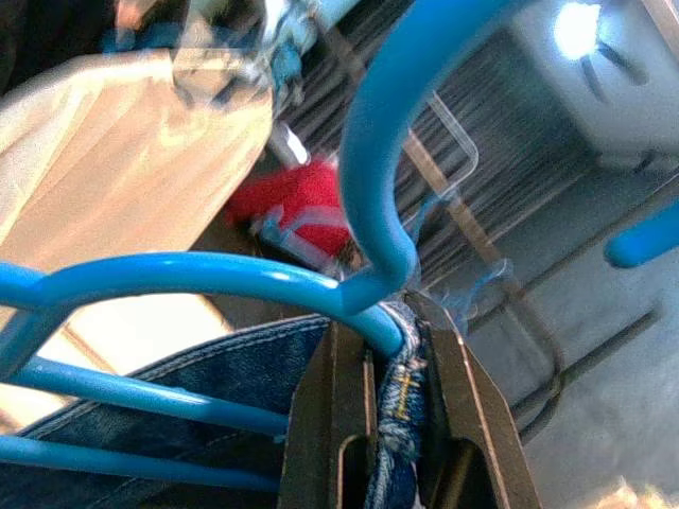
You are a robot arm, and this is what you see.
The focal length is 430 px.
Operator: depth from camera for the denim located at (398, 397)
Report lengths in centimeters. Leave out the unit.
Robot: 7.1
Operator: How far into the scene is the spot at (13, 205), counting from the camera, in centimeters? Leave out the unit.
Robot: 42.2
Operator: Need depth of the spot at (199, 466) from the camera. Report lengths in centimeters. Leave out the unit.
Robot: 11.9
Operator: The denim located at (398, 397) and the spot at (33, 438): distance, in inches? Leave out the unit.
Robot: 3.7
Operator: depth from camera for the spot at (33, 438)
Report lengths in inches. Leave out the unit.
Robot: 4.1
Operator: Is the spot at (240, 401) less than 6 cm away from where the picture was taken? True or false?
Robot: false
